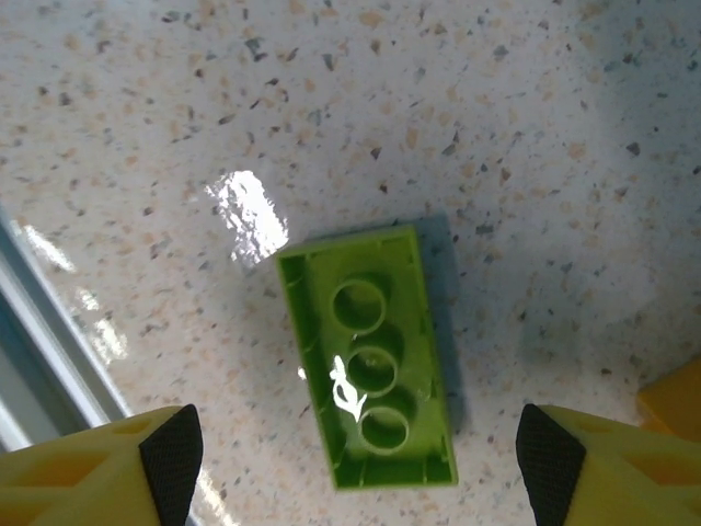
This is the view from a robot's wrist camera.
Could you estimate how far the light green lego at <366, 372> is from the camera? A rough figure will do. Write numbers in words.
one hundred five millimetres

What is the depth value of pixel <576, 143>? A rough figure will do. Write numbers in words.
ninety-three millimetres

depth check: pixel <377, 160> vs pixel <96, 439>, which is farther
pixel <377, 160>

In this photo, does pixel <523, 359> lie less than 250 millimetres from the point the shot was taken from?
yes

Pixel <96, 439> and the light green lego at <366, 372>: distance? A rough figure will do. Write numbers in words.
fifty-eight millimetres

